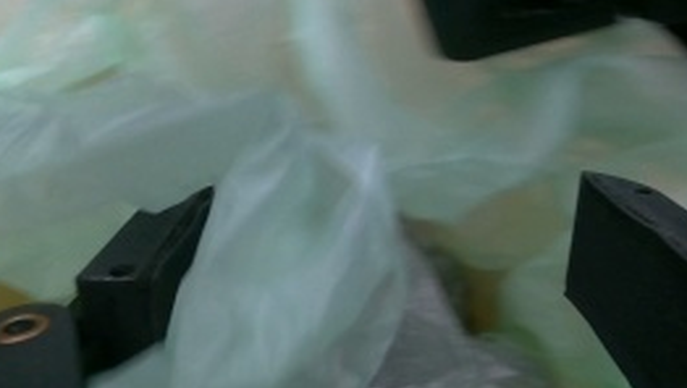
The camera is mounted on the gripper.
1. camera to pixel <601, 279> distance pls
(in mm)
90 mm
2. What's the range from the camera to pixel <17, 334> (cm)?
6.6 cm
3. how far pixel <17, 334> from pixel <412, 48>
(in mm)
104 mm
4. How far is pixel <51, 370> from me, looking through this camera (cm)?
5.9 cm
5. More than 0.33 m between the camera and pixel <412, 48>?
no
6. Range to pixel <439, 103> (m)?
0.141 m
